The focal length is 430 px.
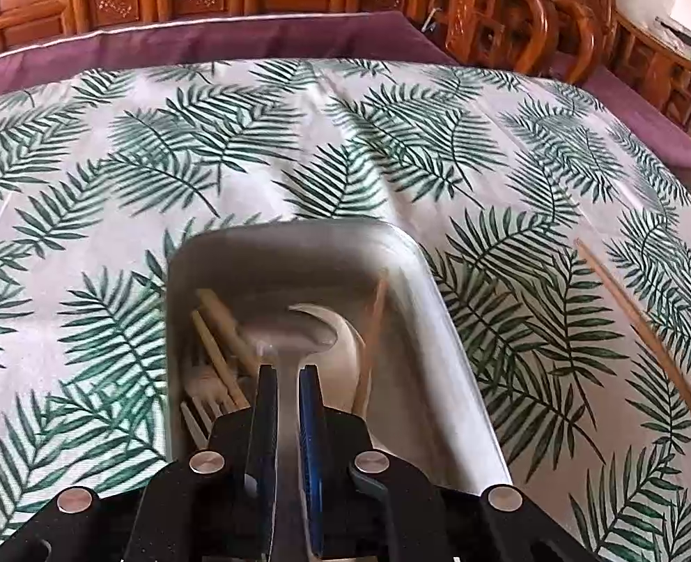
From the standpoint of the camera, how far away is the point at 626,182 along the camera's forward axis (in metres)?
0.420

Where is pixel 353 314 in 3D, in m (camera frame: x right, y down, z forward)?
(0.004, 0.018, 0.226)

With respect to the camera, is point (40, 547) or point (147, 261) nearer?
point (40, 547)

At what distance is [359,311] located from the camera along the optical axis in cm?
22.8

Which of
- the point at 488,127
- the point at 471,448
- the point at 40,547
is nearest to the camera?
the point at 40,547

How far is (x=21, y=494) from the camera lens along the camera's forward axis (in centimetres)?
14.4

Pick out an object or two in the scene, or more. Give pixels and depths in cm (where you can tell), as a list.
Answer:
- grey metal tray (457, 349): 17.8 cm
- purple cloth (164, 42): 73.5 cm
- metal spoon (290, 468)

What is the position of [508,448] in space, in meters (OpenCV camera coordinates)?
(0.090, 0.089, 0.207)

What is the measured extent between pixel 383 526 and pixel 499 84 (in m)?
0.571

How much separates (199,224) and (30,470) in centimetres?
18.6

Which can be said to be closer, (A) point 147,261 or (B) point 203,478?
(B) point 203,478

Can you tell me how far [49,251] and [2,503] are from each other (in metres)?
0.169

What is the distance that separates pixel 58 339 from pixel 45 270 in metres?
0.058

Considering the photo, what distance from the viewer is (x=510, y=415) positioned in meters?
0.220

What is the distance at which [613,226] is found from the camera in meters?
0.357

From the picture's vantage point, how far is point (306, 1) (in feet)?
3.071

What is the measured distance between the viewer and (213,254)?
199 millimetres

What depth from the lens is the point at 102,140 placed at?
321 mm
